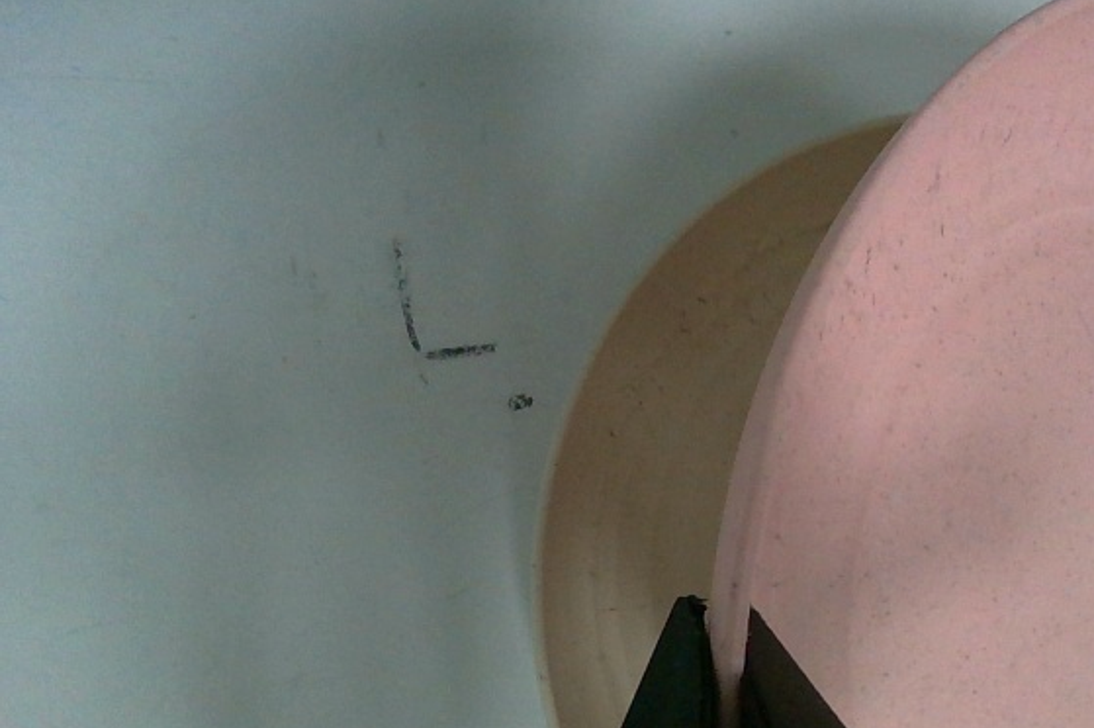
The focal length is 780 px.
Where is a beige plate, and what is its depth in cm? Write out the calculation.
Pixel: (646, 455)
Opposite edges: (551, 716), (777, 165)
Span in pixels = √((777 − 551)² + (716 − 165)²) = 596 px
Physical span ≈ 13.2 cm
Distance from the camera = focal length × physical span / span in pixels = 780 × 13.2 / 596 = 17.3 cm
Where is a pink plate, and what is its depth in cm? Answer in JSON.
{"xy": [989, 519], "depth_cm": 13.7}
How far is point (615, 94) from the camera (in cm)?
20.2
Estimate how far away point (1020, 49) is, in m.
0.123
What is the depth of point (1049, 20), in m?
0.121
